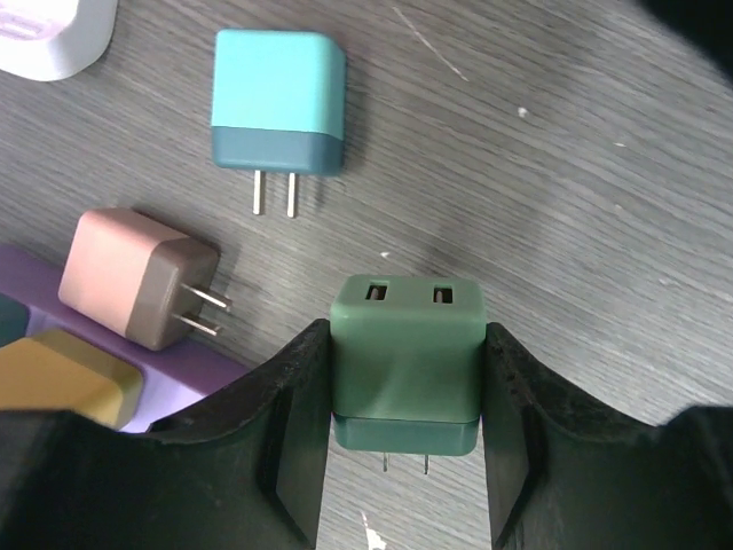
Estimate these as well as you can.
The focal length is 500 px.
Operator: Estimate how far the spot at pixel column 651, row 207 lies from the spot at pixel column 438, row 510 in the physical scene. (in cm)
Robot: 14.9 centimeters
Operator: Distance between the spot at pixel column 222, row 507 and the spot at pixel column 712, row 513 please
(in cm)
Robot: 5.4 centimeters
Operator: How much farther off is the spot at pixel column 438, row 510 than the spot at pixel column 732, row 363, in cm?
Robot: 3.5 centimeters
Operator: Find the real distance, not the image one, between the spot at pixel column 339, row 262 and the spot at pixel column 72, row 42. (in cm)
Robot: 12.1 centimeters
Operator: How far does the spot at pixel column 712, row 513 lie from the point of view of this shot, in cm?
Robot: 3.4 centimeters
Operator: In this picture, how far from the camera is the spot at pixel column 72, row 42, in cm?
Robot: 18.3 centimeters
